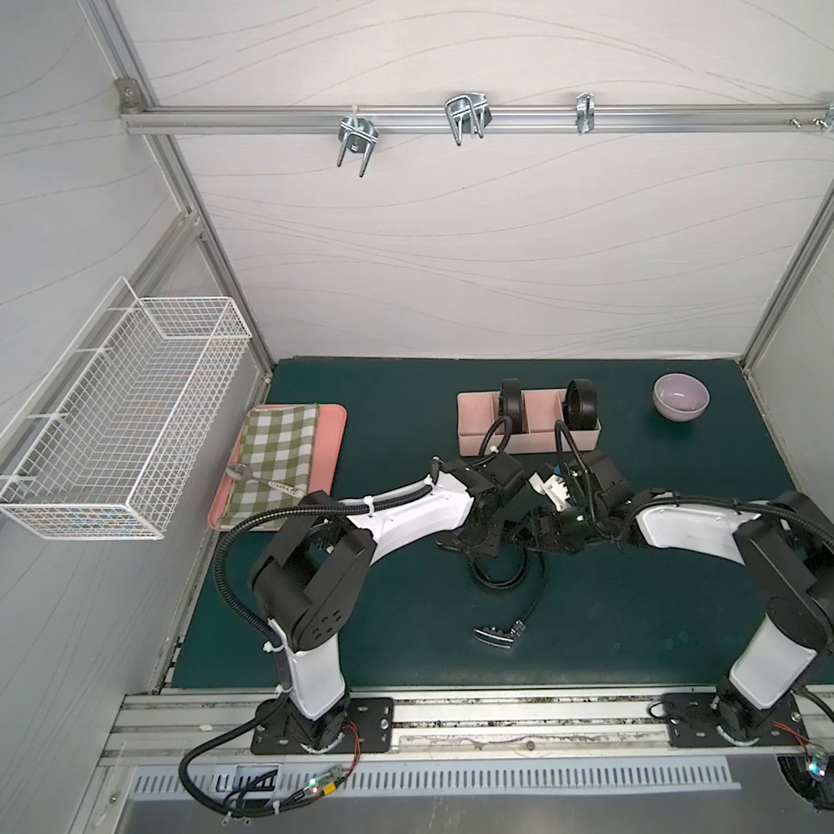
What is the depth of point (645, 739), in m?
0.745
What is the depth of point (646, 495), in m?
0.716
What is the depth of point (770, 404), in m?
1.227
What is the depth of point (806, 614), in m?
0.469
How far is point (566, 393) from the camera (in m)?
1.090
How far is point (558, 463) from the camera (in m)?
0.861
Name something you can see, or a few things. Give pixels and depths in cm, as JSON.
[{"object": "black leather belt", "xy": [509, 404], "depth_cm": 98.5}, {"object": "purple small bowl", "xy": [677, 397], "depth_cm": 113.8}, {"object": "white cartoon handle spoon", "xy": [238, 471], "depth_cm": 100.1}, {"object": "aluminium base rail", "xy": [169, 725], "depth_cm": 76.1}]
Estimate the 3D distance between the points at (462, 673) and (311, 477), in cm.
47.9
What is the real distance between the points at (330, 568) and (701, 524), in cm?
40.6
